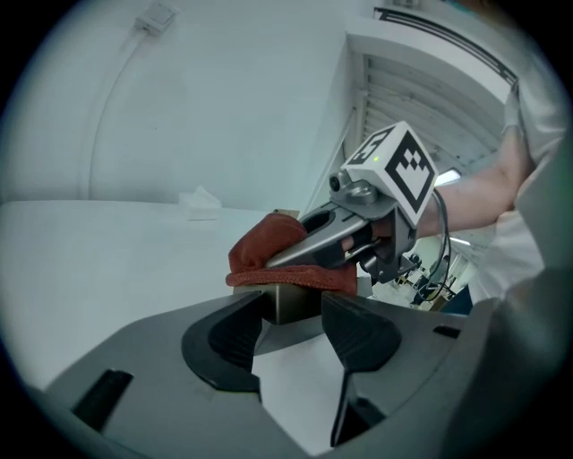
Question: How far into the scene is the point at (171,289), counting from the camera? Report lengths in centimeters.
Answer: 14.5

Question: How far into the scene is the point at (267,251), counting from the camera? Report lengths in centimeters.
Answer: 12.8

Question: How far into the scene is the point at (357,116), counting from the camera? Report lengths in centimeters.
Answer: 160.7

Question: How far into the scene is the point at (338,198), counting from the camera? Report lengths in centimeters.
Answer: 14.8

Question: How far into the scene is the point at (295,303), counting from the camera? Report lengths in centimeters.
Answer: 10.1

Question: How far into the scene is the point at (336,189), counting from the camera? Report lengths in centimeters.
Answer: 14.7

Question: Distance of the point at (364,163) from the lens? Report lengths in centimeters.
Answer: 9.9

Question: I need the actual distance from the point at (357,116) to the point at (364,163), not the on-screen one. Report lengths in centimeters.
Answer: 249.2

